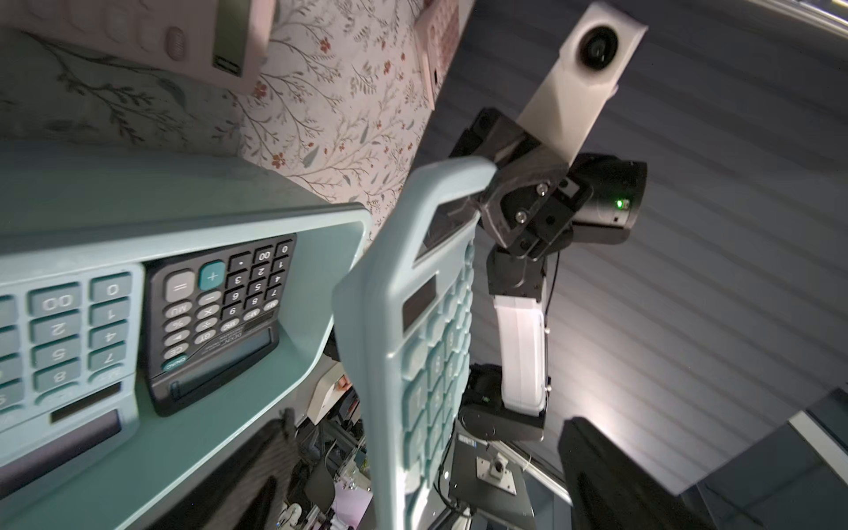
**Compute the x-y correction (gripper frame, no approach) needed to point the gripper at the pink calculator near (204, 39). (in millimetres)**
145 millimetres to the left / 124 millimetres up

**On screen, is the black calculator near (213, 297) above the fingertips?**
yes

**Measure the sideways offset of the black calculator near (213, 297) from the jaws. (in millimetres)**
165 millimetres to the left

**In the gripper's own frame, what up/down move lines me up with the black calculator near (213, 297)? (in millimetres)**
39 millimetres down

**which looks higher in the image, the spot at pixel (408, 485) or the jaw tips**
the jaw tips

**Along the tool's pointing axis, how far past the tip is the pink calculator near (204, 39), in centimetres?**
17.7 centimetres

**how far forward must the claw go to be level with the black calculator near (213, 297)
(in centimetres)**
13.6 centimetres

